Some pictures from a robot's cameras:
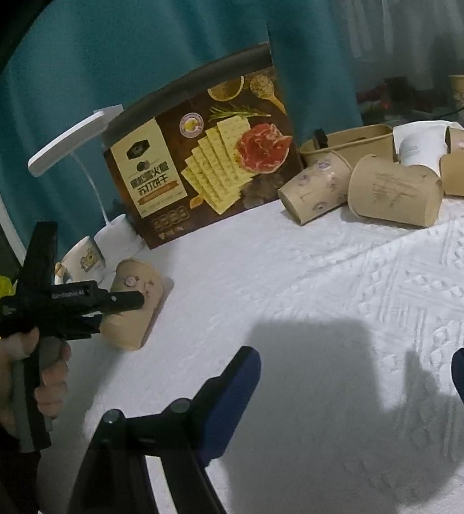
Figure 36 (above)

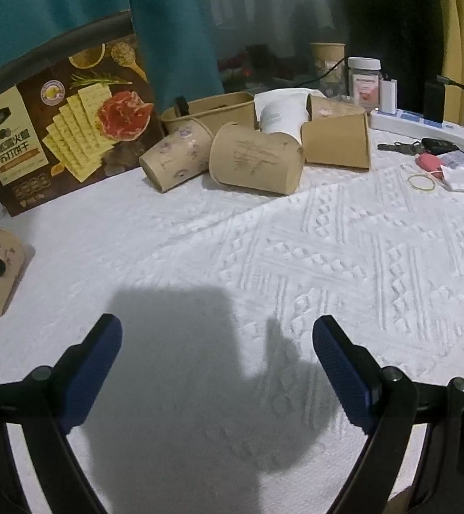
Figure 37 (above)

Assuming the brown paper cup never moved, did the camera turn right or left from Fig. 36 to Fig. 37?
right
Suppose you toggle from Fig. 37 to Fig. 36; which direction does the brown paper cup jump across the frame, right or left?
right
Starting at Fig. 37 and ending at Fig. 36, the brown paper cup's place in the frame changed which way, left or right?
right
